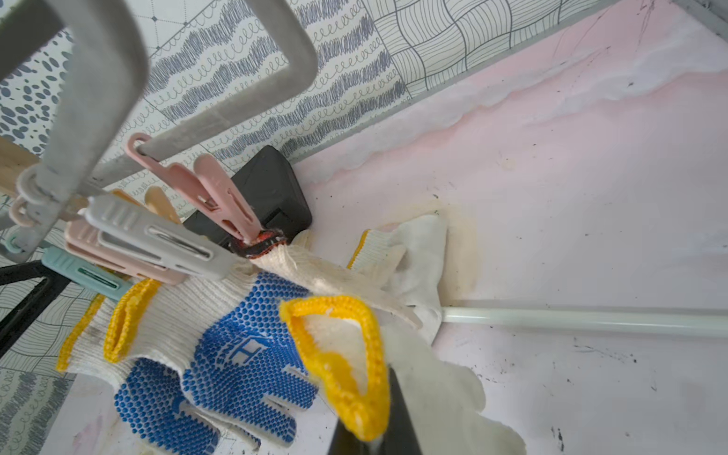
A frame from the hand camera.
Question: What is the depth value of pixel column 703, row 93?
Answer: About 28.4 centimeters.

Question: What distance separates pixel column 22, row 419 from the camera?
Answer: About 62.7 centimeters.

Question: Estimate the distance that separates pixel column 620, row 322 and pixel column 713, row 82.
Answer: About 23.9 centimeters.

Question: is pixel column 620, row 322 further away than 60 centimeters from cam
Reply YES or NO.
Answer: NO.

